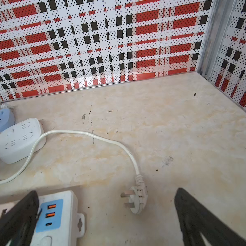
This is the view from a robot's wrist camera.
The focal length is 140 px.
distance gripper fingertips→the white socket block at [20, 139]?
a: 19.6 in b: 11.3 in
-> b
